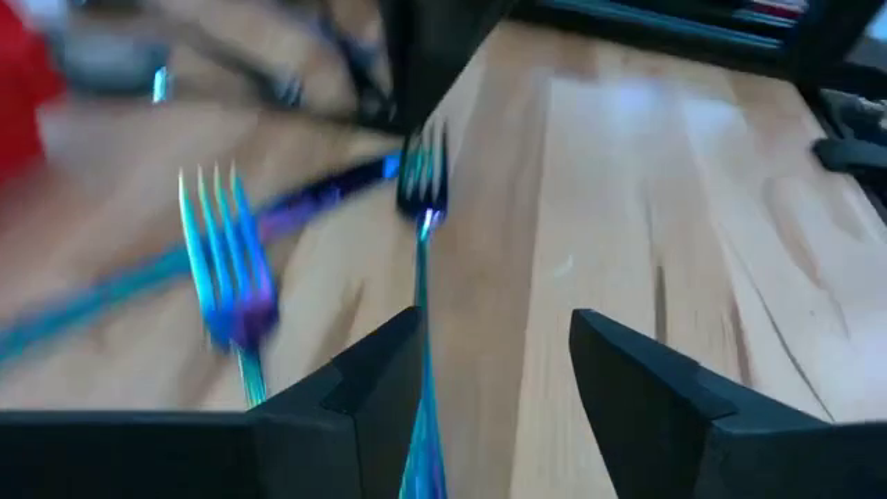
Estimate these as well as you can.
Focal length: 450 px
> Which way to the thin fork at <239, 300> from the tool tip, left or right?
Left.
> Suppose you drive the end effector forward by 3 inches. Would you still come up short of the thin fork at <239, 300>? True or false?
False.
